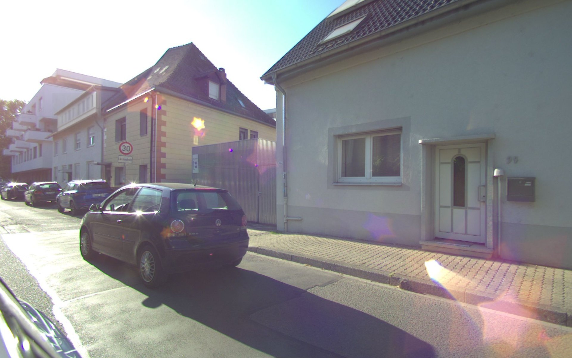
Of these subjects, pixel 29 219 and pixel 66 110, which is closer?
pixel 29 219

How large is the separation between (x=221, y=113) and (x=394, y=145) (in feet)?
46.6

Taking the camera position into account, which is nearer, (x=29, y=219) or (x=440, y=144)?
(x=440, y=144)

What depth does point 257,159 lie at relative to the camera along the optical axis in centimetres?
1063

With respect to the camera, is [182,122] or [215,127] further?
[215,127]

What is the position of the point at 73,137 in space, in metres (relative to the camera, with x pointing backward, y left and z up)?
(-26.47, 18.56, 3.46)

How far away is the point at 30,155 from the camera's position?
4352cm

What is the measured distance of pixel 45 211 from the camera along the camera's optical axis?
12793mm

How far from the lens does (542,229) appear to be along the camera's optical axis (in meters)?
4.92

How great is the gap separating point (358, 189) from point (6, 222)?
1057cm

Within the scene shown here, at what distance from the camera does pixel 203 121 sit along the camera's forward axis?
1816 centimetres

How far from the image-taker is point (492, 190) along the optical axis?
5.40 meters

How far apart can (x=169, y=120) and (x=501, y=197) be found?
15.0 metres

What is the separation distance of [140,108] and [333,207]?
13.6 metres

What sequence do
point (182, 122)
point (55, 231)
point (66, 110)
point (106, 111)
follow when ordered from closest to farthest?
point (55, 231), point (182, 122), point (106, 111), point (66, 110)

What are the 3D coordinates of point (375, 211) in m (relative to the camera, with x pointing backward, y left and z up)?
(-7.05, -2.22, -0.77)

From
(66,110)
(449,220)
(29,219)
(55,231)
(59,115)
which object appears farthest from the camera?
(59,115)

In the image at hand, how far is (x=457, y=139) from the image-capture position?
6.09 metres

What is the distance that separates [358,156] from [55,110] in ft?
140

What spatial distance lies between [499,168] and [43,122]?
49.7 metres

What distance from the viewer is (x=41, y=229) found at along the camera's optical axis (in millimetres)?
7669

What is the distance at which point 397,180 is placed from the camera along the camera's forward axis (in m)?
6.70

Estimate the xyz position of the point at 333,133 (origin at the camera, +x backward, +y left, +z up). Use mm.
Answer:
(-7918, -1375, 1152)
